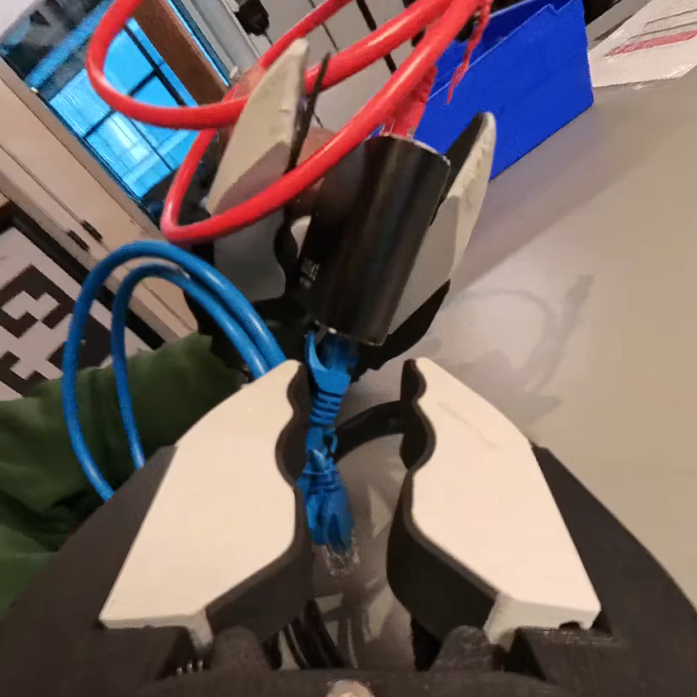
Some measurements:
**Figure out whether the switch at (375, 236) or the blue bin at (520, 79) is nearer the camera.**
switch

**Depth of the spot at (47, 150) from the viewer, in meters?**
3.467

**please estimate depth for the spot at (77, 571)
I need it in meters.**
0.067

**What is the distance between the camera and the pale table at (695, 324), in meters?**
0.215

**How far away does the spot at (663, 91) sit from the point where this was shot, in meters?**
0.410

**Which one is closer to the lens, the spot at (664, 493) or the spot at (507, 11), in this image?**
spot at (664, 493)

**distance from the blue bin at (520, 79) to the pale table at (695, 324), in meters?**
0.330

